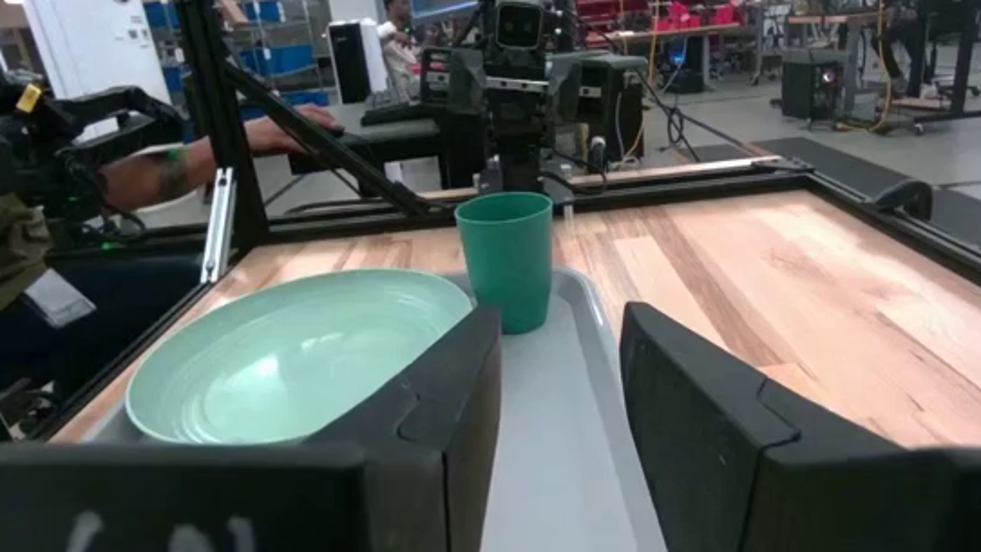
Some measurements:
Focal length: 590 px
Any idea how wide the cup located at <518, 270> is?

6.5 centimeters

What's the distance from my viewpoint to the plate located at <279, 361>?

47.7 centimeters

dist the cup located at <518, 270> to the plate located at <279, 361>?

21.0 centimeters

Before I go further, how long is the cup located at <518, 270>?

11.8 centimeters

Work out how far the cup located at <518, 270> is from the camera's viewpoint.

45.3 centimeters

